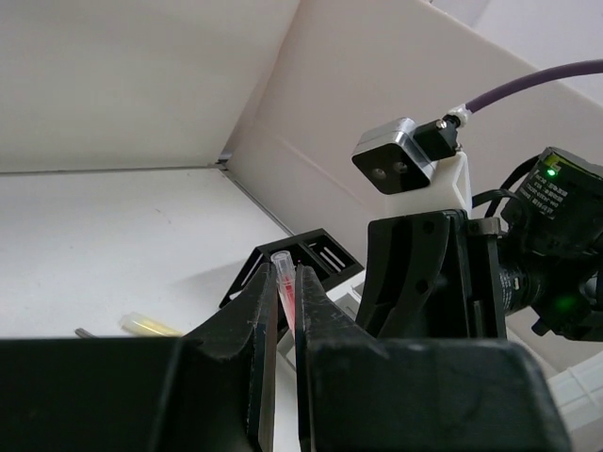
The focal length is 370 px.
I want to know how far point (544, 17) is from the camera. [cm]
157.9 cm

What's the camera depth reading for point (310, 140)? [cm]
88.0 cm

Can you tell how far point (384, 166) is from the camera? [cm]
22.9 cm

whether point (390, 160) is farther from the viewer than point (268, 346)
Yes

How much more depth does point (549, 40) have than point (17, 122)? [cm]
105.0 cm

